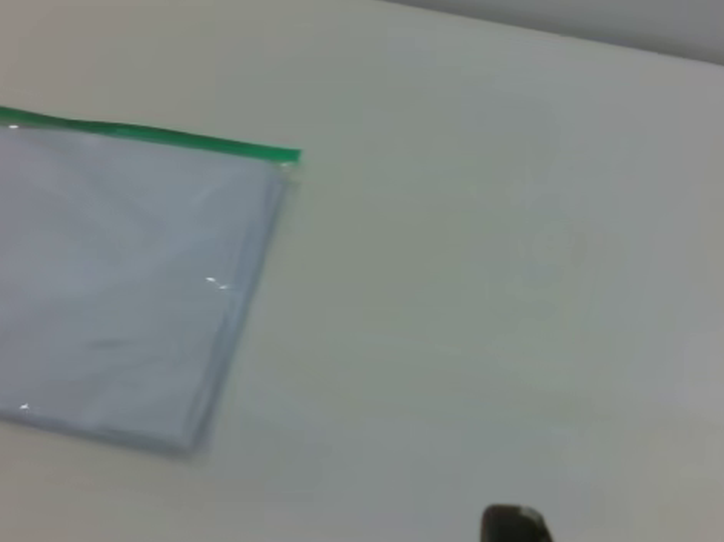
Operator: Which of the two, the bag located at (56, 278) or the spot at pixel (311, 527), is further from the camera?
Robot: The bag located at (56, 278).
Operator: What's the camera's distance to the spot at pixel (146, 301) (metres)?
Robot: Around 0.587 metres.
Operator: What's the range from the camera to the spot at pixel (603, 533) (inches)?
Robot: Around 20.6 inches.
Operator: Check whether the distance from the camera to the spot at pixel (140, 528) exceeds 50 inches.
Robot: No.
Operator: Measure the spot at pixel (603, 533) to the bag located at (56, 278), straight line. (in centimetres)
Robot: Around 36.5 centimetres.
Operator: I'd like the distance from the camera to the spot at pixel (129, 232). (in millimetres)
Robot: Around 619 millimetres.
